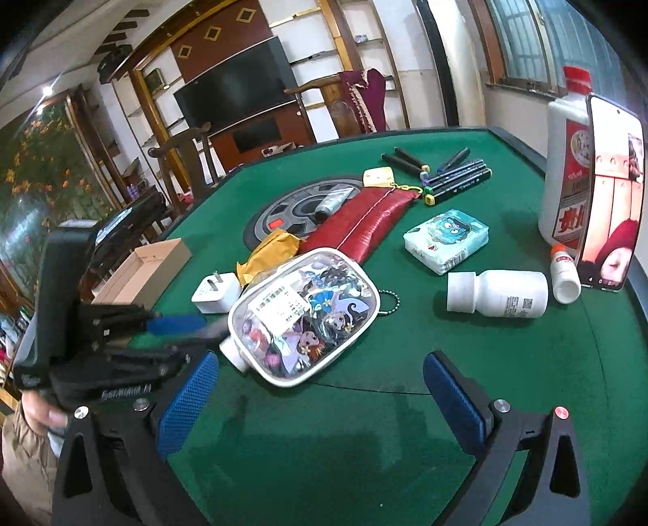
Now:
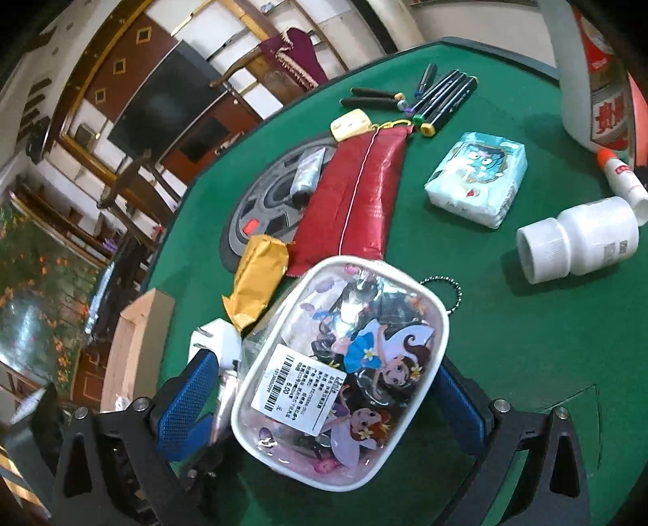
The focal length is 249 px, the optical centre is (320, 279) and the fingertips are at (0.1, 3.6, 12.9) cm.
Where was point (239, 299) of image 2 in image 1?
[252, 264]
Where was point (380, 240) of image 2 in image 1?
[360, 257]
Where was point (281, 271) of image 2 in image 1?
[288, 257]
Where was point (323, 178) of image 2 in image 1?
[341, 208]
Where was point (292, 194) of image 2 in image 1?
[316, 211]
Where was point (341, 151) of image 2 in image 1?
[362, 194]
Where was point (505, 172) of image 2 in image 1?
[462, 241]
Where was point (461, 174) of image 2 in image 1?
[431, 234]
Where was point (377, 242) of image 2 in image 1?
[358, 258]
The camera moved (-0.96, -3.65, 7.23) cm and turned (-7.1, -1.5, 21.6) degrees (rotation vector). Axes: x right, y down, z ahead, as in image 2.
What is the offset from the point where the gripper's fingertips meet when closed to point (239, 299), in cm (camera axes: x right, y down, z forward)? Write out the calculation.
Same point in image 1: (252, 264)
Lens distortion: small
Corrected for the turn = (252, 264) rotated by (7.1, 1.5, -21.6) degrees = (252, 259)
Shift in y = 259 - 299 = -40 px
Pixels from centre = 259 - 279 = -20 px
Depth = (focal length · move down - pixels from centre · move ahead) / shift = (249 · (-3.65) - (-20) · 7.23) / (-40) = (-908.85 - (-144.6)) / (-40) = -764.25 / (-40) = 19.1 cm
Right of the camera ≈ -6.4 cm
Down from the camera ≈ 1.6 cm
Offset = (right, down, depth) - fingertips = (-6.4, 1.6, 19.1) - (0.1, 3.6, 12.9) = (-6.5, -2.0, 6.2) cm
Between the fingers? no
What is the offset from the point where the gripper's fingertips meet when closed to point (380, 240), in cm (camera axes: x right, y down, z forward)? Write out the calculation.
Same point in image 1: (360, 257)
Lens distortion: small
Corrected for the turn = (360, 257) rotated by (7.1, 1.5, -21.6) degrees = (350, 211)
Shift in x = 350 - 380 = -30 px
Pixels from centre = 350 - 320 = 30 px
Depth = (focal length · move right - pixels from centre · move ahead) / shift = (249 · (-0.96) - 30 · 7.23) / (-30) = (-239.04 - 216.9) / (-30) = -455.94 / (-30) = 15.2 cm
Right of the camera ≈ 3.8 cm
Down from the camera ≈ -2.5 cm
Offset = (right, down, depth) - fingertips = (3.8, -2.5, 15.2) - (0.1, 3.6, 12.9) = (3.7, -6.1, 2.3) cm
Between the fingers? no
